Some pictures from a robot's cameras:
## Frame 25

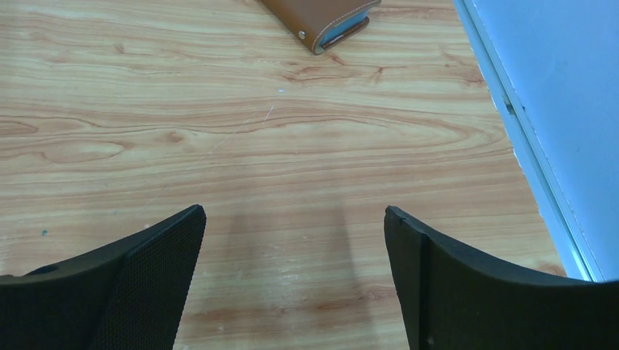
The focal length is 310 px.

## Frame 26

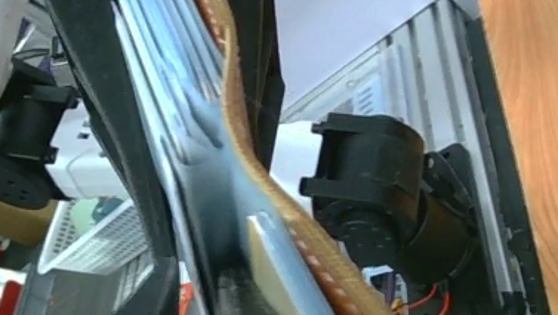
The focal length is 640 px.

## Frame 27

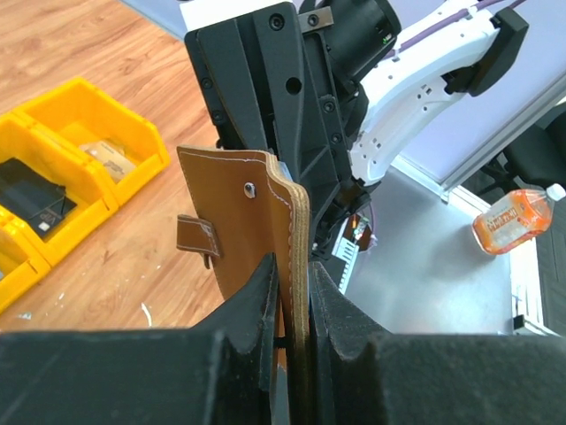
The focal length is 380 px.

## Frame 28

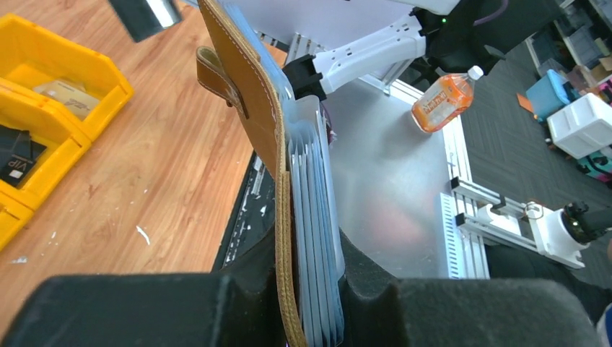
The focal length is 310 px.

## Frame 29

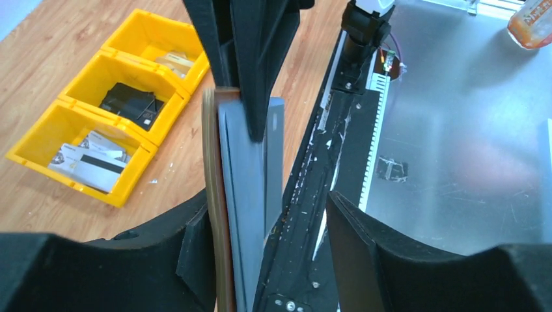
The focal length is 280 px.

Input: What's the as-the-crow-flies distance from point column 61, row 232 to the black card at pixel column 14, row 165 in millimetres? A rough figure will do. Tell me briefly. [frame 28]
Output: Approximately 108 millimeters.
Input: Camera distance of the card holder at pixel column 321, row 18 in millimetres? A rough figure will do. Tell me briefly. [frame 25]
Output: Estimated at 240 millimeters.
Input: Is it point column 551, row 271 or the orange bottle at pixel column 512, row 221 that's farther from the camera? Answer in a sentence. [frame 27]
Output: It would be point column 551, row 271.
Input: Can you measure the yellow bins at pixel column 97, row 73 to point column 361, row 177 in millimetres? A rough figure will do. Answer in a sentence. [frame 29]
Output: I'd say 529 millimeters.
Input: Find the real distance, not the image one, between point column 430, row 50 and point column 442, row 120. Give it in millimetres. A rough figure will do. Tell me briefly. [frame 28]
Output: roughly 343 millimeters
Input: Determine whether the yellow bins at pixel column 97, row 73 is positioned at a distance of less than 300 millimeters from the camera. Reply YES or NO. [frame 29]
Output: NO
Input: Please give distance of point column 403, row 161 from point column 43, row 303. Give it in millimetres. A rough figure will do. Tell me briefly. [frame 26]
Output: Close to 3534 millimeters.
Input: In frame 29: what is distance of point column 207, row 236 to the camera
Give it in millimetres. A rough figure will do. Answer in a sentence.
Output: I'd estimate 95 millimeters.
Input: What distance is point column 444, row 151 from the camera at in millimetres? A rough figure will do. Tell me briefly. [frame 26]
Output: Approximately 559 millimeters.
